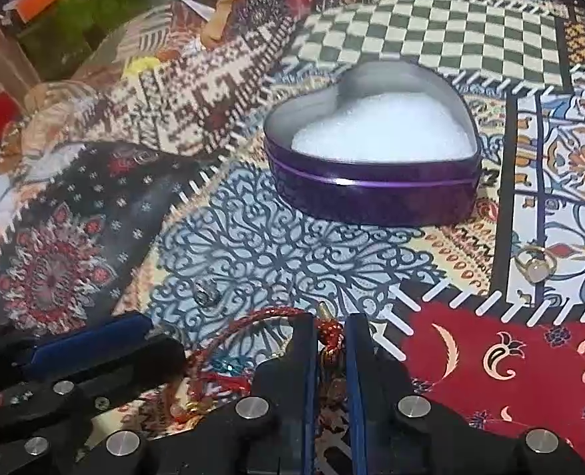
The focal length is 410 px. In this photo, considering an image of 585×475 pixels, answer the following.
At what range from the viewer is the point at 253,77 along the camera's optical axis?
0.307m

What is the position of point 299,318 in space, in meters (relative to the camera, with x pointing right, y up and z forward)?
(0.002, -0.023, 0.117)

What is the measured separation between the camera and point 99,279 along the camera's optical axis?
0.220m

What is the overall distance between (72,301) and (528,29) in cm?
36.6

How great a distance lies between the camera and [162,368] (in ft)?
0.453

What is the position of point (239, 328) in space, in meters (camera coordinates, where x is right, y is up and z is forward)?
(-0.021, -0.035, 0.157)

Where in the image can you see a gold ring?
(533,260)

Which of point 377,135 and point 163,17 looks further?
point 163,17

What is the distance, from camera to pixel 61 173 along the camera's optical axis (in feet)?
0.958

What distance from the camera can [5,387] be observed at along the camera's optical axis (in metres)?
0.130

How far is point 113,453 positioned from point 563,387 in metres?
0.123

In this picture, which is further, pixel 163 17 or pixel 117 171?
pixel 163 17

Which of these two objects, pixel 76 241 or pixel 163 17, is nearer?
pixel 76 241

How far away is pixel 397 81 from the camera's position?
0.213 metres

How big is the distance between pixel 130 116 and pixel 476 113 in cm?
28.3

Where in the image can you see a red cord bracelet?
(269, 319)

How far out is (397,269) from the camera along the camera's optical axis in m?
0.155

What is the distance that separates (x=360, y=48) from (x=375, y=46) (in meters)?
0.012

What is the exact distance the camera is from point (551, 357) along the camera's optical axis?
4.45 inches
